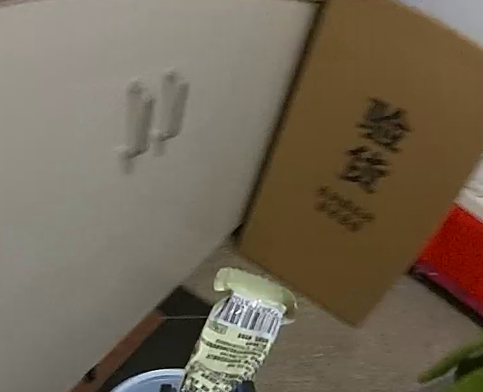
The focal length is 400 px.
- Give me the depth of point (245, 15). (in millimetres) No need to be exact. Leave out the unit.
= 575
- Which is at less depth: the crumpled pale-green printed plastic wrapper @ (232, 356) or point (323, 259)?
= crumpled pale-green printed plastic wrapper @ (232, 356)
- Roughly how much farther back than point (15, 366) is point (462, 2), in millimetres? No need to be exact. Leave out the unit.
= 716
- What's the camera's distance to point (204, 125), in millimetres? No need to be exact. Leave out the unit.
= 644
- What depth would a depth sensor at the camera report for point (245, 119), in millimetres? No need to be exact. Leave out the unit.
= 786
